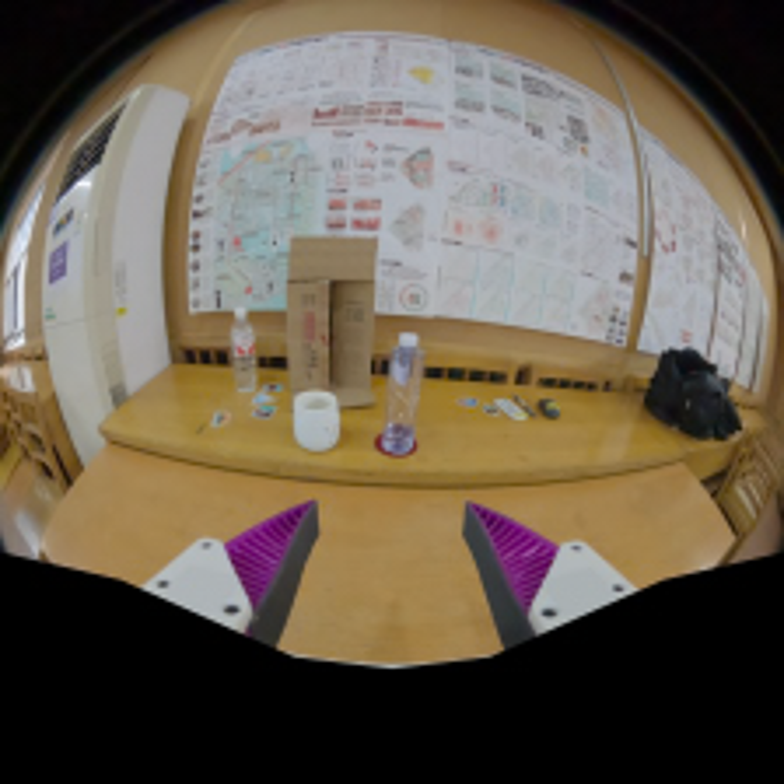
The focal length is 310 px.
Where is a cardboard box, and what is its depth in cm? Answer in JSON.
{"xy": [330, 320], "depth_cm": 78.1}
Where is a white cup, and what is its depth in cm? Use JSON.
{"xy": [316, 414], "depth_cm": 53.6}
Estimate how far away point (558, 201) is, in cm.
75.5
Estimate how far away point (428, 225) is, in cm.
80.9
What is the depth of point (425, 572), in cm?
41.2
